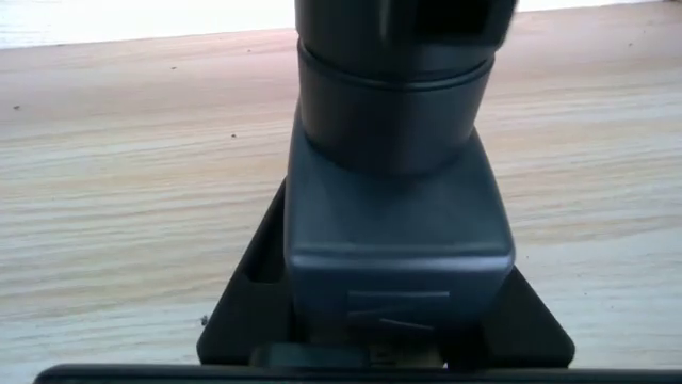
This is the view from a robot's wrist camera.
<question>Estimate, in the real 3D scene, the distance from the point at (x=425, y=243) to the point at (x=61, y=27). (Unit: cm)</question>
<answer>Roughly 39.2cm.</answer>
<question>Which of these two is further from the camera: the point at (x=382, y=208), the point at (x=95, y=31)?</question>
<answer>The point at (x=95, y=31).</answer>
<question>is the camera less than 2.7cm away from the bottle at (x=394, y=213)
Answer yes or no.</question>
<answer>No.</answer>
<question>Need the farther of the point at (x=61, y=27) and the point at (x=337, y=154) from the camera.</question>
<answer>The point at (x=61, y=27).</answer>
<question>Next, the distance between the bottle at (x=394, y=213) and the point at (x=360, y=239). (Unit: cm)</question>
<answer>Roughly 0.9cm.</answer>
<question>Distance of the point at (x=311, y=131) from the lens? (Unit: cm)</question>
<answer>Roughly 7.2cm.</answer>
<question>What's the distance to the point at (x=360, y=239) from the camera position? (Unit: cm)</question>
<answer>Roughly 6.4cm.</answer>
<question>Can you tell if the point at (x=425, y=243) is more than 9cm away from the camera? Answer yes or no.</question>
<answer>No.</answer>
